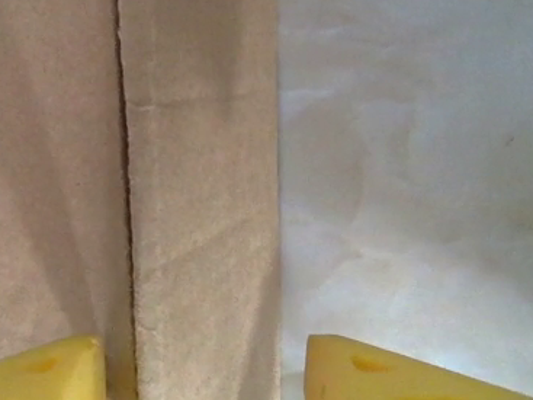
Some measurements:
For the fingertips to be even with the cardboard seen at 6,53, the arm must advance 3.1 cm.
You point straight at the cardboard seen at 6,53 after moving 3.5 cm to the left and 4.3 cm up.
